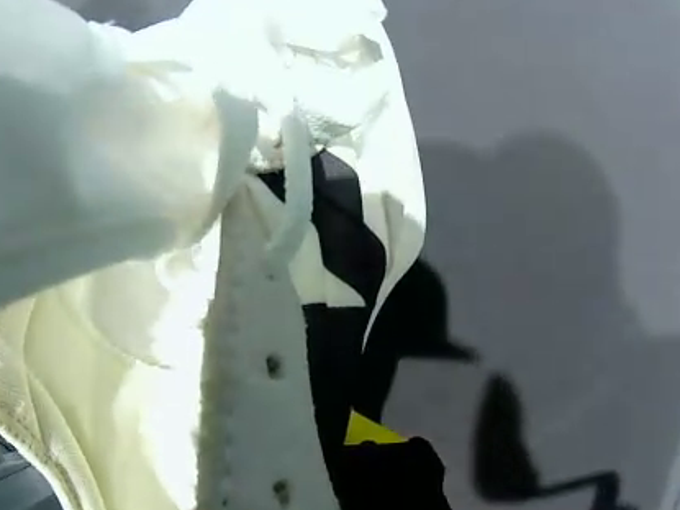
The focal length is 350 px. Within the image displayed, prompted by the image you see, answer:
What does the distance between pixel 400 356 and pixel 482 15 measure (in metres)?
0.237

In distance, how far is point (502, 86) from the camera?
0.185 metres

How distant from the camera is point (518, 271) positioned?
0.178 metres

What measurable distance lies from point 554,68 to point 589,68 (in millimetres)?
33

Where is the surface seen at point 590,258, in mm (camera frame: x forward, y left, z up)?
(170, -151, 1)

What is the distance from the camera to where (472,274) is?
183 mm

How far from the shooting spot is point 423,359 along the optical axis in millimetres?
184

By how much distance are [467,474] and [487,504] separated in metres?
0.032

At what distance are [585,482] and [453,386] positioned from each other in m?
0.138

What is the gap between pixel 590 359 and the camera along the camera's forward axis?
6.53 inches

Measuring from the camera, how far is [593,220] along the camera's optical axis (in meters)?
0.171

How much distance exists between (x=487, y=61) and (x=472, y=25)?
33mm

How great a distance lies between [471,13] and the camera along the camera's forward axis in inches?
7.47

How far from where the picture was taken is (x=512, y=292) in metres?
0.178

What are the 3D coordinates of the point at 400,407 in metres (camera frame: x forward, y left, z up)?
(0.184, -0.036, -0.087)

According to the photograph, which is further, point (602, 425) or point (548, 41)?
point (548, 41)

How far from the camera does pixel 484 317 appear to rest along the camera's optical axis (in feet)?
0.591

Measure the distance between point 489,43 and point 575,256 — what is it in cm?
14.8

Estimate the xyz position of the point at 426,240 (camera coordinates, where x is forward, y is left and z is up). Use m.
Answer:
(0.188, -0.048, 0.009)
